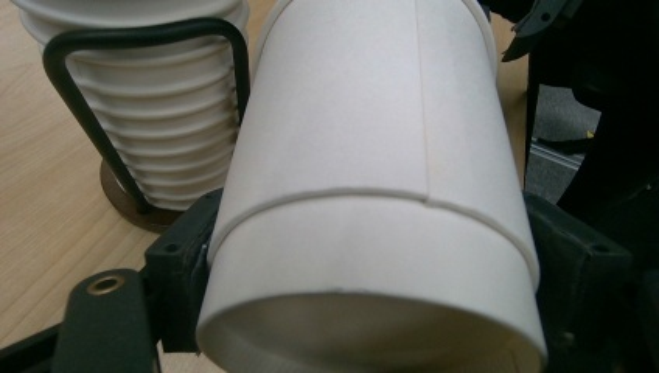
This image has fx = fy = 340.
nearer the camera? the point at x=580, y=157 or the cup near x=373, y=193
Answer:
the cup near x=373, y=193
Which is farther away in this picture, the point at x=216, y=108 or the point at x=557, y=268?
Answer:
the point at x=216, y=108
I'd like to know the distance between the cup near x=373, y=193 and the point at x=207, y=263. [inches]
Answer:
1.6 in
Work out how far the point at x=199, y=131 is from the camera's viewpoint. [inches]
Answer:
6.3 in
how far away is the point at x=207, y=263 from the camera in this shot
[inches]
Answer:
2.8 in
